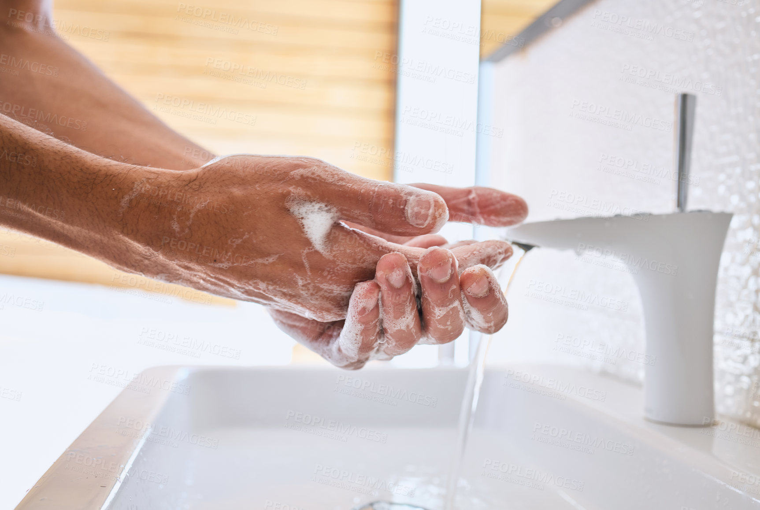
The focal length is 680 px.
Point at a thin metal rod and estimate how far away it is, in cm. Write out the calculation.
Location: (684, 144)
Edges: (681, 210), (685, 94)
Apparent size = sqrt((685 - 681)^2 + (210 - 94)^2) = 116 px
Real size ≈ 7.0 cm
Distance = focal length * real size / apparent size = 680 * 7.0 / 116 = 41.0 cm
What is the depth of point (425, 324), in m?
0.351
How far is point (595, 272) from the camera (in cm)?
56.8
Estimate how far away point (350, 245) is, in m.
0.339
